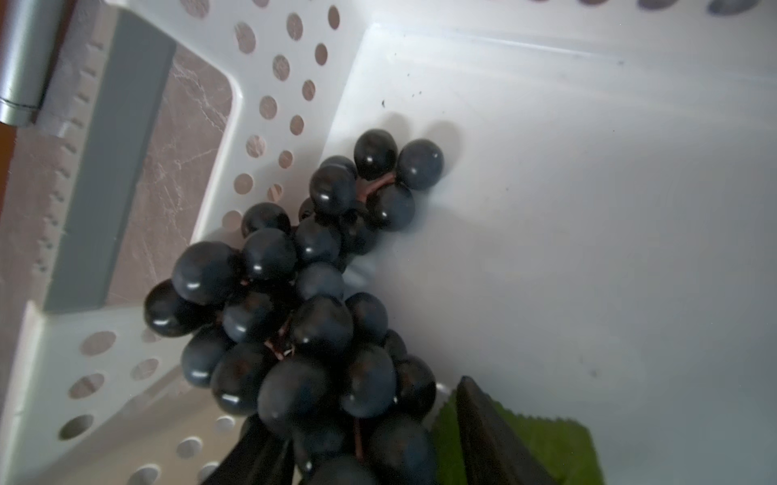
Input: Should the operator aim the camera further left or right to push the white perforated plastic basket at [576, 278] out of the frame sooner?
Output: Left
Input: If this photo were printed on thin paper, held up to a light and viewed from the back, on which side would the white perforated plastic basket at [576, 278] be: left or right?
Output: Left
